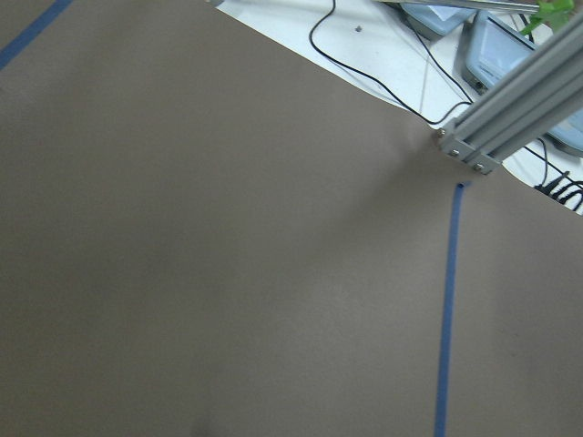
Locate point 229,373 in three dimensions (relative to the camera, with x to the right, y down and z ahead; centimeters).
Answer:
(-4.2, 10.1, 28.0)

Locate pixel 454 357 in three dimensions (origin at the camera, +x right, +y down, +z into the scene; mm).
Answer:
(139, 117, 364)

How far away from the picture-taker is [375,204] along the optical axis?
400 mm

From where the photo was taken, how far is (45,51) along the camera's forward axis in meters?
0.322

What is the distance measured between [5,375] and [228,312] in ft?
0.433

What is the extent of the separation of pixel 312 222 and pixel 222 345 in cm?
12.9

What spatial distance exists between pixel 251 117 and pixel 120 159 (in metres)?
0.123

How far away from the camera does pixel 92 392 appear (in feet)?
0.802

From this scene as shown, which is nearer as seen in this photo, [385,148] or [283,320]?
[283,320]

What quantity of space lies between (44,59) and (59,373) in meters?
0.229

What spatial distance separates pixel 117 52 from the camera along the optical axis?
1.145 ft

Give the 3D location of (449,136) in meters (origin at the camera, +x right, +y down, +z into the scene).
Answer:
(0.166, -0.089, 0.446)

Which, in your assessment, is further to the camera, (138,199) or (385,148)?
(385,148)

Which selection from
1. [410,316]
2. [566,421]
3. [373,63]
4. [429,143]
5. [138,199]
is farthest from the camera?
[373,63]

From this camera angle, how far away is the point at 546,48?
0.350 metres

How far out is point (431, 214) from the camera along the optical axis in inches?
16.78

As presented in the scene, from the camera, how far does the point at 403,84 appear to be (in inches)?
26.64

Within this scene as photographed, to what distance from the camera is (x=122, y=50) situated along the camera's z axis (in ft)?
1.154

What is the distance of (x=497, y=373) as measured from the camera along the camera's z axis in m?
0.377

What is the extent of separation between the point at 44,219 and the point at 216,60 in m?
0.209

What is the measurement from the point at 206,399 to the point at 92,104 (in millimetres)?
229

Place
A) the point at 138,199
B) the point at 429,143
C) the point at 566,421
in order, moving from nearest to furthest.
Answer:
1. the point at 138,199
2. the point at 566,421
3. the point at 429,143

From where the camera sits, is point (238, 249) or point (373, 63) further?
point (373, 63)
